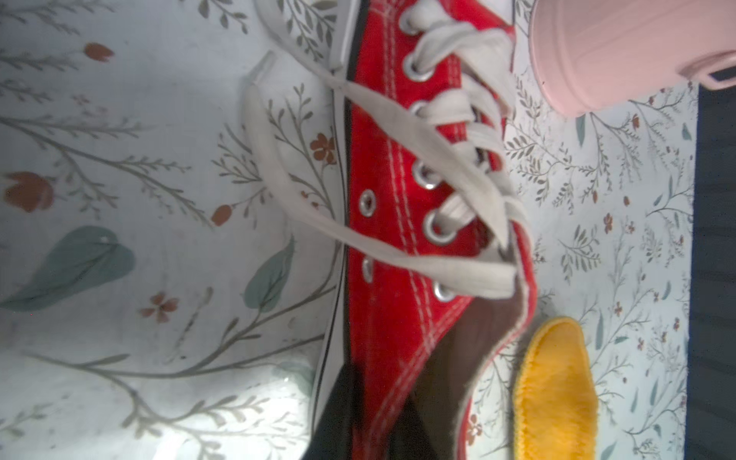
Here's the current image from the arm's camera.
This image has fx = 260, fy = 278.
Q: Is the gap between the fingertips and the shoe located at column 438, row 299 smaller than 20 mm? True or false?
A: False.
